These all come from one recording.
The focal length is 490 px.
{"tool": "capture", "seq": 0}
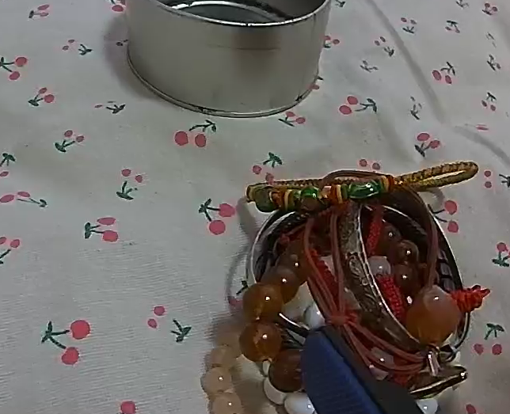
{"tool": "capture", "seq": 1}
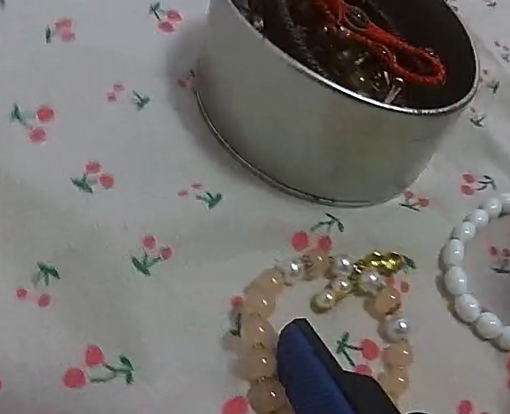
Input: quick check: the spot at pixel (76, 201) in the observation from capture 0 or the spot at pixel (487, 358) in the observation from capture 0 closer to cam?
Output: the spot at pixel (487, 358) in the observation from capture 0
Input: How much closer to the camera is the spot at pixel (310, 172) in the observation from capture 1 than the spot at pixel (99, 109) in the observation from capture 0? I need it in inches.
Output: 2.0 inches
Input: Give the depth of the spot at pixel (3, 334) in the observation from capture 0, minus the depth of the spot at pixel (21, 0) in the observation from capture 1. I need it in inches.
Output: -1.6 inches
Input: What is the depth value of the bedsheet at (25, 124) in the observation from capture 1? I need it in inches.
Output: 5.7 inches
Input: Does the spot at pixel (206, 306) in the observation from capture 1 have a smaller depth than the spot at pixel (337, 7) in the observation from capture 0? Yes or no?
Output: yes
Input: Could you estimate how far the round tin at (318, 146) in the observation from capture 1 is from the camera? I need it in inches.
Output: 5.6 inches
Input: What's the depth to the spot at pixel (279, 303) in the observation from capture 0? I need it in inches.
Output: 5.4 inches
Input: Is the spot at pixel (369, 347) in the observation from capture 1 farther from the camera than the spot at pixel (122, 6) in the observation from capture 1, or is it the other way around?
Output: the spot at pixel (122, 6) in the observation from capture 1
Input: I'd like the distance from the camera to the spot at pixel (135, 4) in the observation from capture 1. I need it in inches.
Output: 7.4 inches
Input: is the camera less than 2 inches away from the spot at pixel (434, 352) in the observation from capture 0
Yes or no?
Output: no
